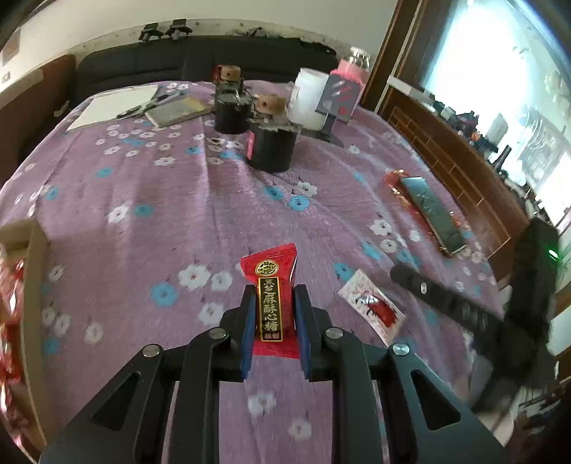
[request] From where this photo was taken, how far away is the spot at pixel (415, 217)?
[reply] 27.6 centimetres.
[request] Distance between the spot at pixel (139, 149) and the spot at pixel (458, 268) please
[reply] Estimated: 50.1 centimetres.
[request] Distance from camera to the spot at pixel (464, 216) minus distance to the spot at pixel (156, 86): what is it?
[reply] Roughly -8.3 centimetres.
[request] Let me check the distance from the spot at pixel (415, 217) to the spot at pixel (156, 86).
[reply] Approximately 60.7 centimetres.
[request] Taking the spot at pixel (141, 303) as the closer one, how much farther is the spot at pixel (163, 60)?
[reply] About 70.1 centimetres.
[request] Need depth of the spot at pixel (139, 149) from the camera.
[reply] The camera is 25.0 centimetres from the spot at pixel (139, 149).
